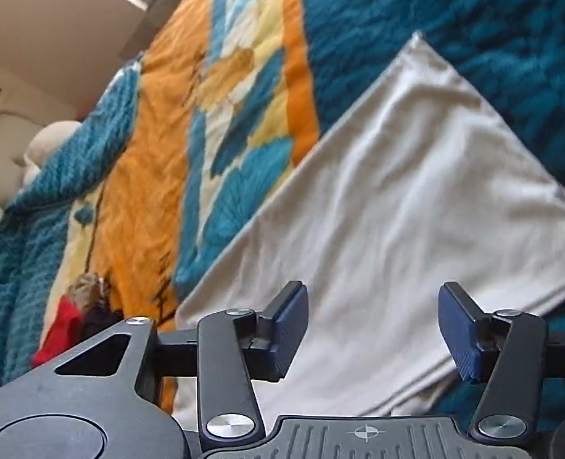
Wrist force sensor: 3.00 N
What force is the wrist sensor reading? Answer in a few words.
3.00 N
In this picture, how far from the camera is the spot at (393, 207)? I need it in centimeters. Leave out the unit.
31.7
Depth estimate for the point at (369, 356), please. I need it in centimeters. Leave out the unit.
28.4
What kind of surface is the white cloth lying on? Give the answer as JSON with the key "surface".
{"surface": "colourful patterned blanket"}
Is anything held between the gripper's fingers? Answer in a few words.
No, nothing is held
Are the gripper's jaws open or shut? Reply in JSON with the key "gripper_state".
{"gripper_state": "open"}
